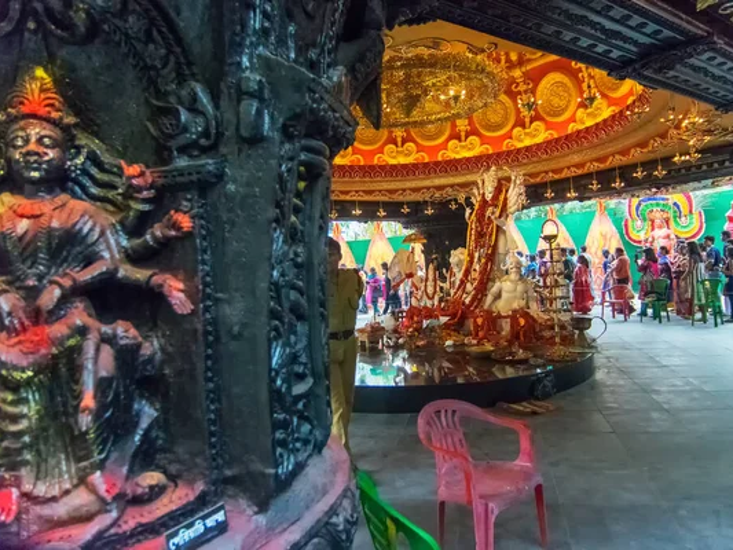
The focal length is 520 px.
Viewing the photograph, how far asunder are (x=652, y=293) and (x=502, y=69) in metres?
7.71

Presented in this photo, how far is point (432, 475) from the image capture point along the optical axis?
338 cm

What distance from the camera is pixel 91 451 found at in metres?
1.16

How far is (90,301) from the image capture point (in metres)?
1.24

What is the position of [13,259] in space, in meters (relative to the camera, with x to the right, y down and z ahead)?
(-0.78, -0.03, 1.16)

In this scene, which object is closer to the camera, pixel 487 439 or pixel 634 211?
pixel 487 439

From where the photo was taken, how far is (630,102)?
6.46 metres

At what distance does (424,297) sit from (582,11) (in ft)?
22.0

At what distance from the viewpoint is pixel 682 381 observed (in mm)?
5582

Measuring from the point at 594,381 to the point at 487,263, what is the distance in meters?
2.45

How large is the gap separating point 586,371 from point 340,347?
3748 millimetres

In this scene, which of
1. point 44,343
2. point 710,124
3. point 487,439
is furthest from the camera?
point 710,124

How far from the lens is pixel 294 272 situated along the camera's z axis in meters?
1.44

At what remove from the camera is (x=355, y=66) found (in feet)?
5.97

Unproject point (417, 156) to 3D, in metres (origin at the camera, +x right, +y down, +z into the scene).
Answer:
(0.92, -2.13, 9.23)

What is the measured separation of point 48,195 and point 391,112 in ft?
19.5

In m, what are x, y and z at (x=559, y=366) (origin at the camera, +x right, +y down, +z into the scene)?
(2.07, 0.98, 5.48)

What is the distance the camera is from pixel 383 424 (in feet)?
15.0

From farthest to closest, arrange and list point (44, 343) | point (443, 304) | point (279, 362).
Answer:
1. point (443, 304)
2. point (279, 362)
3. point (44, 343)

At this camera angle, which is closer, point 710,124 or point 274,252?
point 274,252

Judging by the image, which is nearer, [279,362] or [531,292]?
[279,362]

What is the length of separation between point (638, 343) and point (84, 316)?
8.96m

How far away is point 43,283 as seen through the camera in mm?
1180
